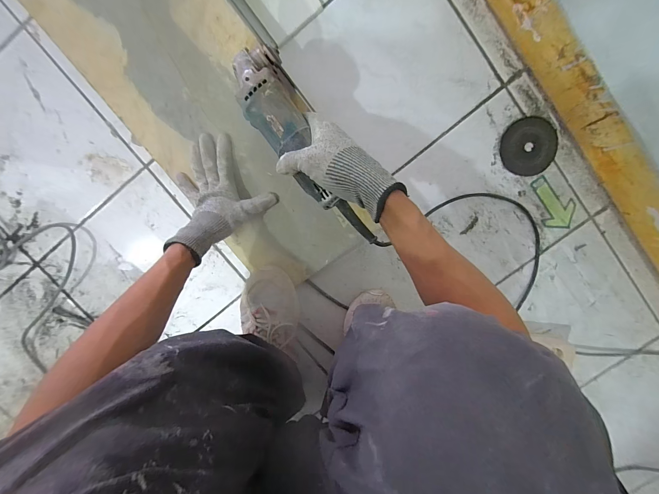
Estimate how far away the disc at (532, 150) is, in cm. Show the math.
Edges: (528, 116), (528, 176)
Actual span ~ 11.1 cm
Span in pixels = 176 - 116 = 60 px
Focal length ~ 290 px
Depth = focal length * actual span / span in pixels = 290 * 11.1 / 60 = 53.6 cm
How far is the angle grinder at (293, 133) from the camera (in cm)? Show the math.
Edges: (255, 47), (373, 244)
Actual span ~ 32.8 cm
Span in pixels = sqrt((373 - 255)**2 + (244 - 47)**2) = 230 px
Depth = focal length * actual span / span in pixels = 290 * 32.8 / 230 = 41.4 cm
